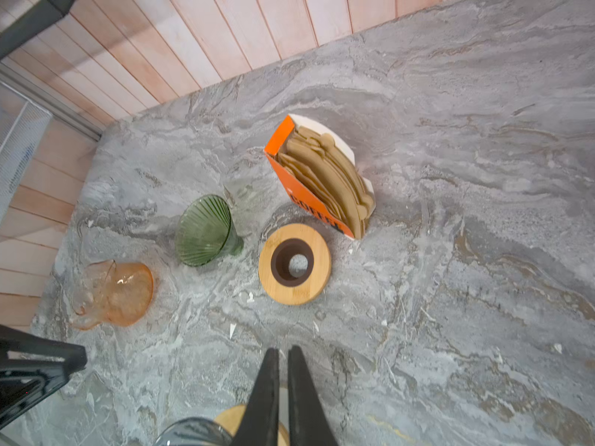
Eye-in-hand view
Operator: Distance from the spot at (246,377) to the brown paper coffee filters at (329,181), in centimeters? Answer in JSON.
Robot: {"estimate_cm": 25.9}
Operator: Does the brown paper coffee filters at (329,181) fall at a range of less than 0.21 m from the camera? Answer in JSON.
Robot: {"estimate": false}
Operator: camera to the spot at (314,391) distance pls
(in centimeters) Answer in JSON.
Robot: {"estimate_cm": 7.3}
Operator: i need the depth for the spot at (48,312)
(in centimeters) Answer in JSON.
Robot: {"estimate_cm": 52.6}
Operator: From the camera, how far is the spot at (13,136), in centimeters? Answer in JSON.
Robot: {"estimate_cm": 49.5}
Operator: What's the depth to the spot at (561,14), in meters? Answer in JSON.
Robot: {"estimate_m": 0.330}
